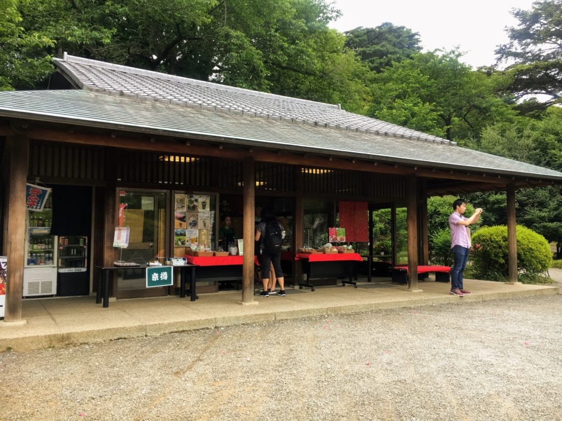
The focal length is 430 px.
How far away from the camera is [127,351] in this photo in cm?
499

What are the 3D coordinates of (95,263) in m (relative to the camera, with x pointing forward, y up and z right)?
(8.22, -1.02, -3.55)

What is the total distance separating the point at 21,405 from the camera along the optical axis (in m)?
3.44

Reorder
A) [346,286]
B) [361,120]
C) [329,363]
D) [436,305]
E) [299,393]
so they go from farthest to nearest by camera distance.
[361,120] → [346,286] → [436,305] → [329,363] → [299,393]

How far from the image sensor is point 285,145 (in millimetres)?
6484

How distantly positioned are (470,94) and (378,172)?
2040 cm

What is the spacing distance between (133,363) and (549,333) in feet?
18.4

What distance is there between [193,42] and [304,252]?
15706 mm

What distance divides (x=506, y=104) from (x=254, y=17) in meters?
17.0

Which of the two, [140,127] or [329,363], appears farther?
[140,127]

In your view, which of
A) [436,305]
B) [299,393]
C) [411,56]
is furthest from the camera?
[411,56]

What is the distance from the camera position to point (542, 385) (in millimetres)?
3980

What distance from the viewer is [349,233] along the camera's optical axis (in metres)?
10.9

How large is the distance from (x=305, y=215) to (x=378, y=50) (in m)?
26.6

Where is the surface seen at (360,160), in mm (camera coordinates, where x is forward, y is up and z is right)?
(8055, 940, 1495)

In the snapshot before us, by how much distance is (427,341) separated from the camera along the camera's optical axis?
5586 mm

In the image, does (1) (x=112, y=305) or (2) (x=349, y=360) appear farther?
(1) (x=112, y=305)

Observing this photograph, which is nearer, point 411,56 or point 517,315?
point 517,315

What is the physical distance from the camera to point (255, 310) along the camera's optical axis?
6789 mm

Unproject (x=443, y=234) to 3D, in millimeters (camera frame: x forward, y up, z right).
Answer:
(14383, -798, 5422)

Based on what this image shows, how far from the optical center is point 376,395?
371cm

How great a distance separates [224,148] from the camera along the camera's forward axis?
6.85 metres

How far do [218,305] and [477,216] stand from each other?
17.6 feet
